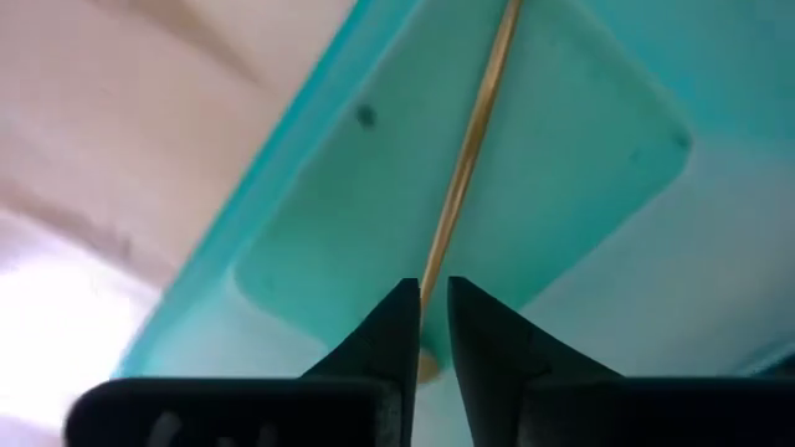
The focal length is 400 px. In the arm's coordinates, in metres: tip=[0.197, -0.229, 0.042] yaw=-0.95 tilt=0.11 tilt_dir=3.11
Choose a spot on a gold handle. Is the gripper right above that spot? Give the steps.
Gold handle: pixel (466, 162)
Where the gripper would land: (435, 219)
Offset right in the picture ~ 0.010 m
Offset up in the picture ~ 0.023 m
Picture right, in the arm's axes = (cos(yaw), sin(yaw)) = (cos(-0.95), sin(-0.95)) = (0.582, -0.813)
Picture up, in the arm's axes = (-sin(yaw), cos(yaw)) = (0.813, 0.582)
Move = offset right * picture right + offset up * picture up = 0.010 * (0.582, -0.813) + 0.023 * (0.813, 0.582) = (0.025, 0.005) m
Goal = tip + move = (0.197, -0.229) + (0.025, 0.005) = (0.222, -0.224) m
Distance to move = sqrt(0.025**2 + 0.005**2) = 0.025 m
Lined up (within 0.02 m)? 0.025 >= 0.02, so no
